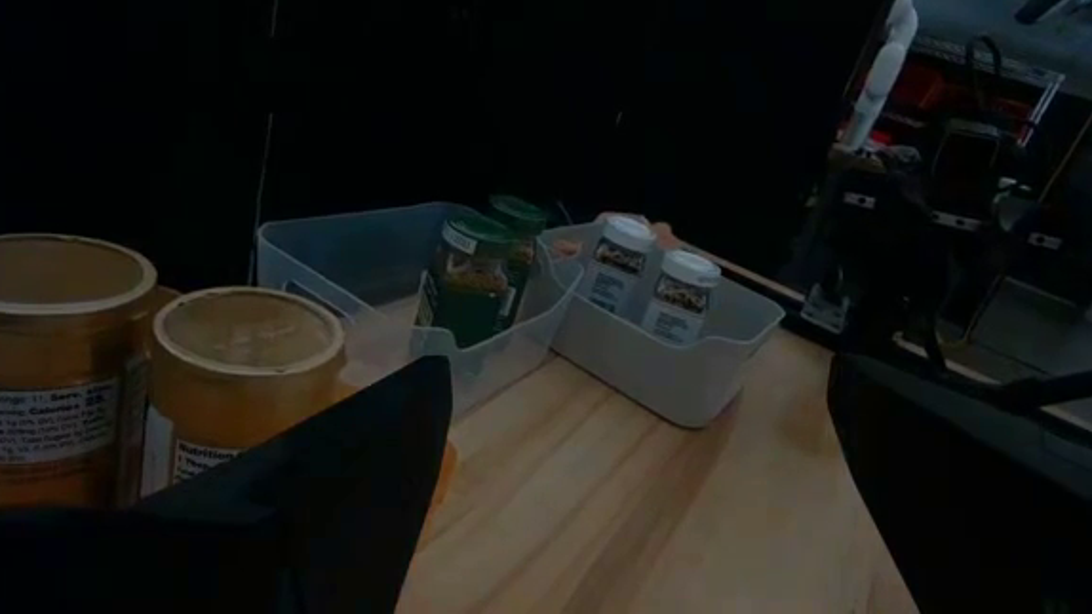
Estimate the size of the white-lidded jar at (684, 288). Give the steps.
Actual size ≈ 6.7 cm
Edges: (666, 341), (696, 255)
Size in the image = √((696 − 666)² + (341 − 255)²) = 91 px
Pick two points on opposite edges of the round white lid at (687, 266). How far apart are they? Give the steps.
Actual size ≈ 4.3 cm
Edges: (664, 259), (720, 278)
Size in the image = √((720 − 664)² + (278 − 259)²) = 59 px
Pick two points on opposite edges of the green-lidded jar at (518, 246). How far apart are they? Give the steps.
Actual size ≈ 8.0 cm
Edges: (518, 198), (518, 312)
Size in the image = 312 − 198 = 114 px
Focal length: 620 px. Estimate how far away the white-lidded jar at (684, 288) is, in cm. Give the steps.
Distance from the camera = focal length × actual size ÷ size in the image = 620 × 6.7 ÷ 91 = 45.6 cm
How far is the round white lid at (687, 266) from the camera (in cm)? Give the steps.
Distance from the camera = focal length × actual size ÷ size in the image = 620 × 4.3 ÷ 59 = 45.2 cm
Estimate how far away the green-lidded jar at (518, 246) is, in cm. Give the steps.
Distance from the camera = focal length × actual size ÷ size in the image = 620 × 8.0 ÷ 114 = 43.5 cm
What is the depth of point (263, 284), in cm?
34.8
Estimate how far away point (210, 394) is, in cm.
18.2
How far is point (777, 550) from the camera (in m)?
0.365
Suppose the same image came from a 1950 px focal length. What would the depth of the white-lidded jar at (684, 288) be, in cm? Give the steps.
Distance from the camera = focal length × actual size ÷ size in the image = 1950 × 6.7 ÷ 91 = 143.6 cm
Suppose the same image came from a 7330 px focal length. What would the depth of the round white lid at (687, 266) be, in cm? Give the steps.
Distance from the camera = focal length × actual size ÷ size in the image = 7330 × 4.3 ÷ 59 = 534.2 cm
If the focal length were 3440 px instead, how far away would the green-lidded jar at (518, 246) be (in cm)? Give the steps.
Distance from the camera = focal length × actual size ÷ size in the image = 3440 × 8.0 ÷ 114 = 241.4 cm
